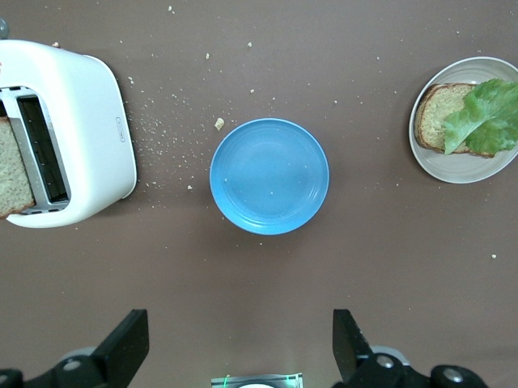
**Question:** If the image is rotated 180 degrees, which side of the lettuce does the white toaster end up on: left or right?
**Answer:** right

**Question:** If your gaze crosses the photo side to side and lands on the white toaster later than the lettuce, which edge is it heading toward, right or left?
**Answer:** left

